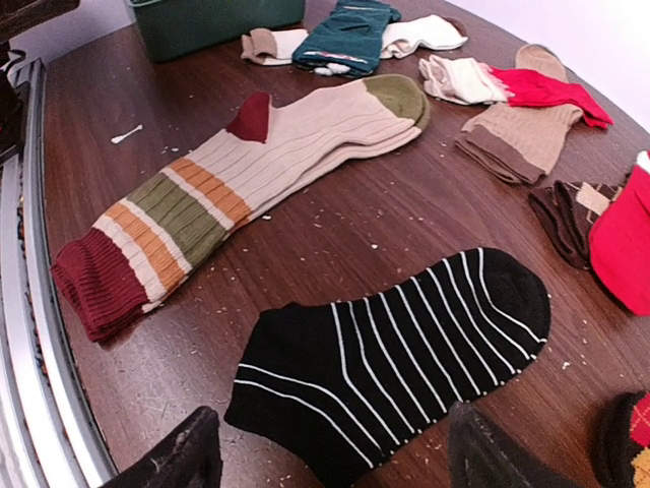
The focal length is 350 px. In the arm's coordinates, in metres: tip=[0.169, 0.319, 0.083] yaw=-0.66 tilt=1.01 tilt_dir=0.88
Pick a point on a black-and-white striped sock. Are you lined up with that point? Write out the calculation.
Black-and-white striped sock: at (396, 351)
Going straight down, the gripper lands at: (329, 435)
Error right in the picture ≈ 0.036 m
Error up in the picture ≈ 0.043 m
Picture right, in the arm's axes = (cos(yaw), sin(yaw)) = (cos(-0.66), sin(-0.66)) = (0.790, -0.613)
Picture up, in the arm's axes = (-sin(yaw), cos(yaw)) = (0.613, 0.790)
Move = error right × picture right + error up × picture up = 0.036 × (0.790, -0.613) + 0.043 × (0.613, 0.790) = (0.055, 0.012) m
Target = tip + move = (0.169, 0.319) + (0.055, 0.012) = (0.224, 0.331) m
Distance to move = √(0.055² + 0.012²) = 0.056 m
Lined up (within 0.02 m)? 0.056 ≥ 0.02, so no
